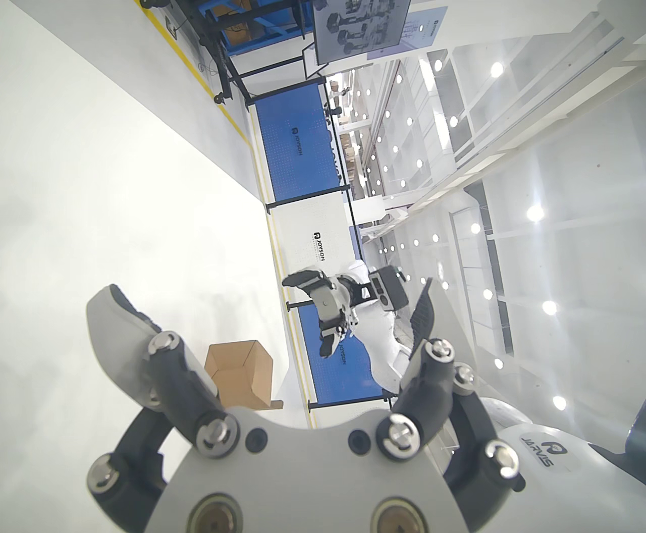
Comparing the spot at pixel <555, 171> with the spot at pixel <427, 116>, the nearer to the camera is the spot at pixel <555, 171>.
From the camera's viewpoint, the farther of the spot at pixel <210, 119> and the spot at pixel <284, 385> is the spot at pixel <284, 385>.
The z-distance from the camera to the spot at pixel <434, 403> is 7 centimeters.
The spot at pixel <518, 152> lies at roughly 364 centimeters from the camera.
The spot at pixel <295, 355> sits 330 centimeters from the camera.
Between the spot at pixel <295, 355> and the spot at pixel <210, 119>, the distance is 286 centimeters.
